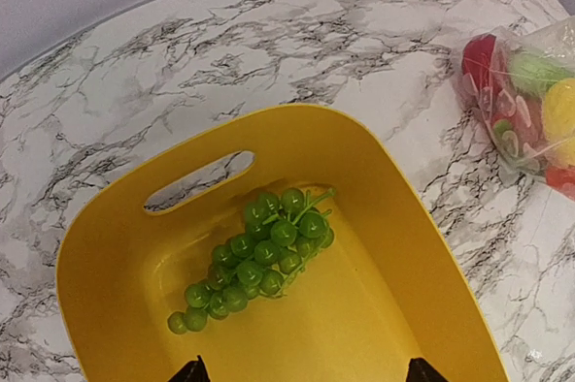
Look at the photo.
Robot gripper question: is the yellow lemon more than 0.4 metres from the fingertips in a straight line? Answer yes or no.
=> no
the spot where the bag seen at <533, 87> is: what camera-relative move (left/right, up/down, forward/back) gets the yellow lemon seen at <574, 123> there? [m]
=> left: 0.014; up: 0.040; forward: 0.034
